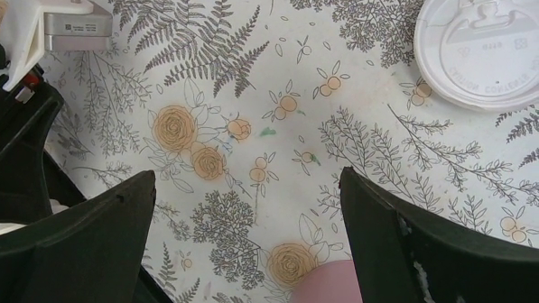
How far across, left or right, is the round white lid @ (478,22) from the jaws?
Right: 14.4 cm.
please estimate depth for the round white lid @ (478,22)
About 22.1 cm.
